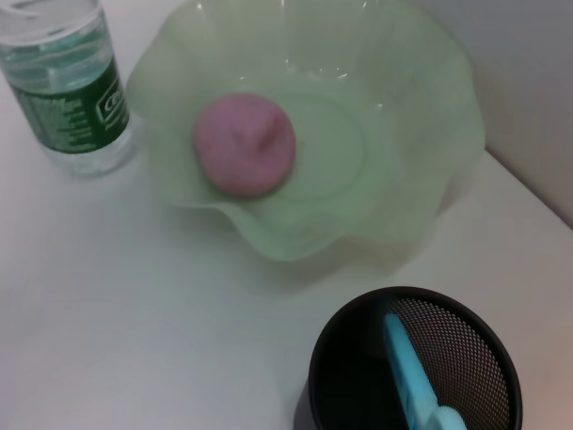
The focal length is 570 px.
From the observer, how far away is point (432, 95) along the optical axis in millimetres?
375

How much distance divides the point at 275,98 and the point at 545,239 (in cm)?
20.8

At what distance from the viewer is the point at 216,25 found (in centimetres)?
39.0

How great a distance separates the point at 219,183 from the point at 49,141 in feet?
0.333

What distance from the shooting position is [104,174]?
37.7 centimetres

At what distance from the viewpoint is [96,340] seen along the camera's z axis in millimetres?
323

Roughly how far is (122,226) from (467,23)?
25.3cm

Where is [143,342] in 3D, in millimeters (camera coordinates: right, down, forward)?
(-80, 72, 324)

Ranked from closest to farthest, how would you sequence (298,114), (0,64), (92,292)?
(0,64) < (92,292) < (298,114)

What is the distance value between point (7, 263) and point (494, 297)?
0.963 feet

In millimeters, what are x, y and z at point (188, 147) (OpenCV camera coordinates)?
(-61, -42, 358)

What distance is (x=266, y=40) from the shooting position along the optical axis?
409mm

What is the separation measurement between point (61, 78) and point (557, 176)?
0.301 m

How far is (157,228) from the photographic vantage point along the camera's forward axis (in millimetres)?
361

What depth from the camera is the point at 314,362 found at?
221mm

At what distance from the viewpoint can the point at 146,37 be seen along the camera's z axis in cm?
44.1

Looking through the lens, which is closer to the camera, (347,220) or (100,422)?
(100,422)

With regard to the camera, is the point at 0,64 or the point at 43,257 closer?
the point at 0,64

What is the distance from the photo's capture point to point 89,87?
1.022ft

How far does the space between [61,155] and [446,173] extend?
23.1 cm

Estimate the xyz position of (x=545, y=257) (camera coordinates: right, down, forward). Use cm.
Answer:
(16.6, 2.7, 36.5)

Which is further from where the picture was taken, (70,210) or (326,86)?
(326,86)

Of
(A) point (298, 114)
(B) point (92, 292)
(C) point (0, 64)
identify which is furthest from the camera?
(A) point (298, 114)
